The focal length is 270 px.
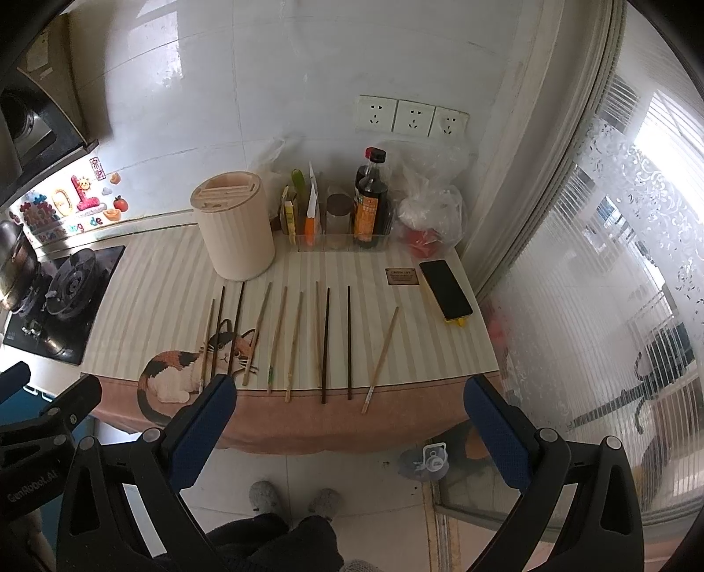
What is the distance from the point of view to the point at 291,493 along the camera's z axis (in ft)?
2.965

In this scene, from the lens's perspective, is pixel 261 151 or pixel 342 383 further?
pixel 261 151

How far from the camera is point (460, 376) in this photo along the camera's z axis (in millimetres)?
495

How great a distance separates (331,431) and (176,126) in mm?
727

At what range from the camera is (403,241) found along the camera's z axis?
0.620 metres

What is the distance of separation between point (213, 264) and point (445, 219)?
0.523 meters

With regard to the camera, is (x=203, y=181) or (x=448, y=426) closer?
(x=448, y=426)

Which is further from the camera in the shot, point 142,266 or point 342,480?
point 342,480

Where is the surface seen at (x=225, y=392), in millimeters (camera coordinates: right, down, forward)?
(-54, 40, 101)

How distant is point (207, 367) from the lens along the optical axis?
0.453 meters

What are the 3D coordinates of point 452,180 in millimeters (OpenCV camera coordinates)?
(248, -294, 595)

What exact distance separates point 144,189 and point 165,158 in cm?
13.2

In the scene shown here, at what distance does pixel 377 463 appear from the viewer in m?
1.024

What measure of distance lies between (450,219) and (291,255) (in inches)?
14.71

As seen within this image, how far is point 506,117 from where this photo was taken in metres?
0.433

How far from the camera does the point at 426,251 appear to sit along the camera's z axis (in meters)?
0.611

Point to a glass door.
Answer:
(594, 286)

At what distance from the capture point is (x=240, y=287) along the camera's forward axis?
56.5 cm
